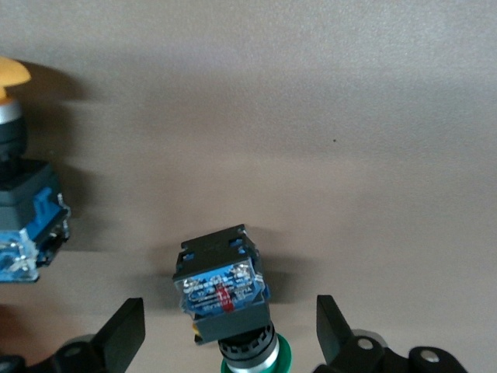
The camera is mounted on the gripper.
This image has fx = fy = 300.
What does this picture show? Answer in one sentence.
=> Two push-button switch assemblies with black and blue bodies lie on a plain greyish surface, with black gripper fingers at the bottom edge.
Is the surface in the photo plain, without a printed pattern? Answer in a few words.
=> Yes, it is plain.
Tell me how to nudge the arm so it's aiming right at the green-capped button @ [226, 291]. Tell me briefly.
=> 0.0 centimetres left and 2.3 centimetres up, roughly.
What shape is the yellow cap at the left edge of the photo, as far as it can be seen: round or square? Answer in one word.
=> Round
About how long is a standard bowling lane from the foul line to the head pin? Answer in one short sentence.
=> It is about 18 metres, or 60 feet, long.
